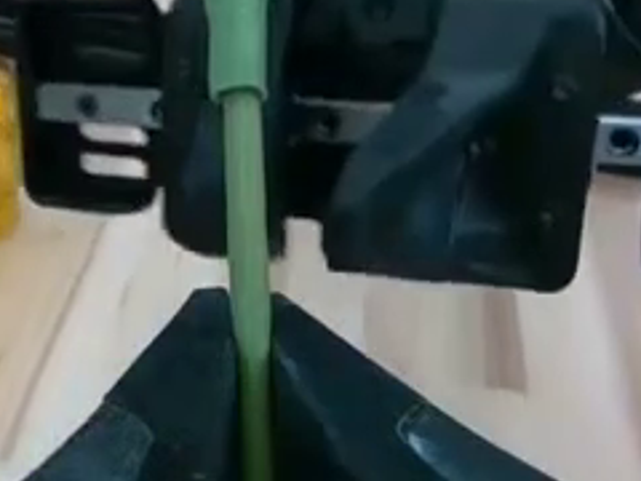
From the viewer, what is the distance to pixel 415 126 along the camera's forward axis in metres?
0.145

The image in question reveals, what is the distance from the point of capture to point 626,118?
18.8 centimetres

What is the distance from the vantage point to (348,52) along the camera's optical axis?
7.91 inches

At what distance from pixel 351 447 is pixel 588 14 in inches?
4.96

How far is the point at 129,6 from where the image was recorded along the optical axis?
0.701 feet

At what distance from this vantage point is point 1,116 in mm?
435

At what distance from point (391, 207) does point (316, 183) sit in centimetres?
8.2

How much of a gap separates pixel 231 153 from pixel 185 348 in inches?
0.85

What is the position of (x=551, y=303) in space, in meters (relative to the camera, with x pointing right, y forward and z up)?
(0.130, 0.540, -0.035)

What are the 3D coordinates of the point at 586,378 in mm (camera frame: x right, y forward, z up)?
(138, 501, -73)

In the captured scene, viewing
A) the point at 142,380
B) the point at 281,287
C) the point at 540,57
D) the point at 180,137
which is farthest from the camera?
the point at 281,287

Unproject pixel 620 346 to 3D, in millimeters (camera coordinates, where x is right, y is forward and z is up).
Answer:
(163, 525, -58)

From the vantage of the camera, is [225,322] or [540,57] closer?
[225,322]

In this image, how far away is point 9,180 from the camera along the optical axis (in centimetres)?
46.6

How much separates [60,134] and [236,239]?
14.5 centimetres

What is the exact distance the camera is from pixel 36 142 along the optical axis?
219 mm

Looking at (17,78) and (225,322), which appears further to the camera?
(17,78)

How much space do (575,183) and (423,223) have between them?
0.046 meters

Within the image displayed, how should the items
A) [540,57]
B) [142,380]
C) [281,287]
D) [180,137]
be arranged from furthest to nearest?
1. [281,287]
2. [180,137]
3. [540,57]
4. [142,380]

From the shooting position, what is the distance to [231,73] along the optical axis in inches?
3.72

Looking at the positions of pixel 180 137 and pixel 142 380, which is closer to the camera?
pixel 142 380

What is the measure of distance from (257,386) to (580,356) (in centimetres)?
44.8

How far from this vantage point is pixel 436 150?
14.4 centimetres
